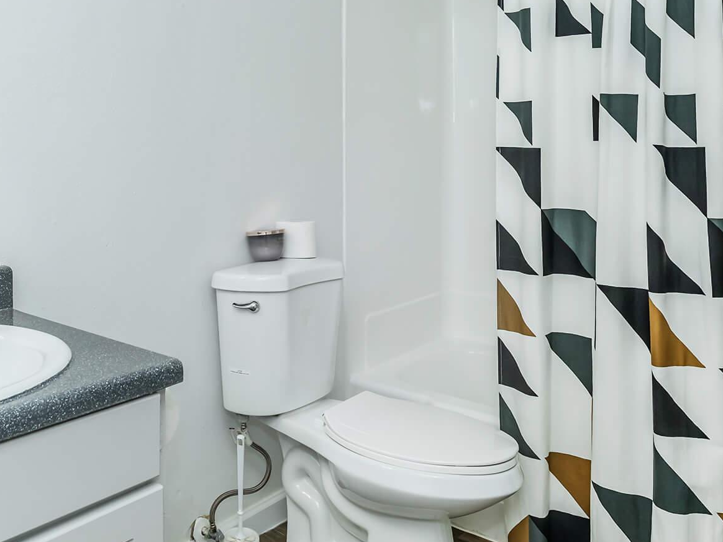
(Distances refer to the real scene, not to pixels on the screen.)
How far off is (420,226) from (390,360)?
1.87ft

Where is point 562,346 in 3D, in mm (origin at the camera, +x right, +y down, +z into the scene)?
(503, 184, 2039)

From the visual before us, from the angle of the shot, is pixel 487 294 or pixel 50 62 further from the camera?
pixel 487 294

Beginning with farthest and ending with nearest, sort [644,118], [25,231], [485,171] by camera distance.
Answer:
1. [485,171]
2. [644,118]
3. [25,231]

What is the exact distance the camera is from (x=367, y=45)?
2601 mm

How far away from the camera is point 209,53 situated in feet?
6.32

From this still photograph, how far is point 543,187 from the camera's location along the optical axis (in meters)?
2.01

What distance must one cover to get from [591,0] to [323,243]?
3.49ft

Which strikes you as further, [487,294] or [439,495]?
[487,294]

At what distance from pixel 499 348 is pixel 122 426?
129 cm

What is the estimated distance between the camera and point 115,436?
3.47ft

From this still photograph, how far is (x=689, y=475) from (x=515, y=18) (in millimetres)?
1182

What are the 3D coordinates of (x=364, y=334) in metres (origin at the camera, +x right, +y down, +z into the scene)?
(0.00, 0.22, 2.66)

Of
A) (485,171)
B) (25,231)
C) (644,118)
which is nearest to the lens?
(25,231)

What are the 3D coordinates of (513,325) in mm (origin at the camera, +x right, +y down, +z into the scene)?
(393, 136, 2086)

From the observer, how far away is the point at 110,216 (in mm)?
1691

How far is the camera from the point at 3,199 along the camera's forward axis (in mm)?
1443

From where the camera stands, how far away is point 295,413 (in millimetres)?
2040

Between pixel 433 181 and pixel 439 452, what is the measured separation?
157 centimetres

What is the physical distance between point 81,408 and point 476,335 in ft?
7.88

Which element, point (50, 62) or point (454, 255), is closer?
point (50, 62)

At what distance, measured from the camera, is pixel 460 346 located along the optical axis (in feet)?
10.4

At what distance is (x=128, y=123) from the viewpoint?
171 cm
